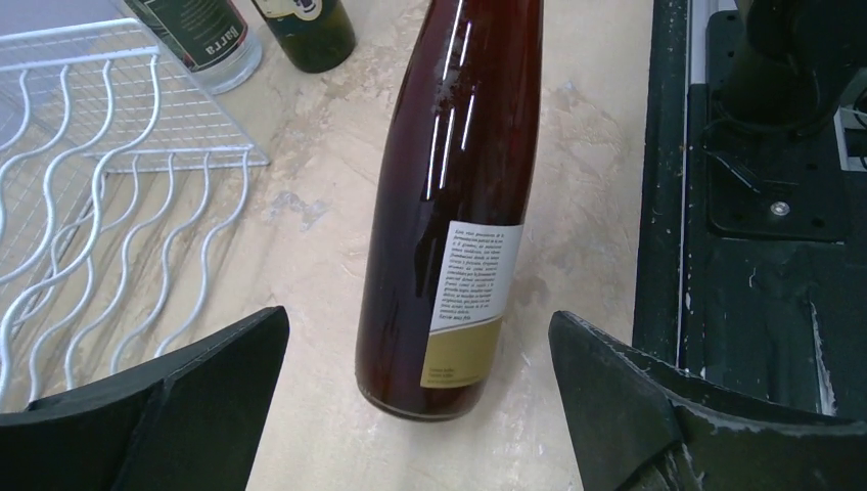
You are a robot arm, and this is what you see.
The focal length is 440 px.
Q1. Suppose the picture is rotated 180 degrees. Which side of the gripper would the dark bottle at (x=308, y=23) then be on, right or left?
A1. right

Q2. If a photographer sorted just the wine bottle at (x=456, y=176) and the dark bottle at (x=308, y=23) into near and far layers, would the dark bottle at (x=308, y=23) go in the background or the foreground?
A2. the background

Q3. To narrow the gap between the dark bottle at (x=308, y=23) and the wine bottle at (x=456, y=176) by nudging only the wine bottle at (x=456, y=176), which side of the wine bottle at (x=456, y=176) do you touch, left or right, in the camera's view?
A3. right

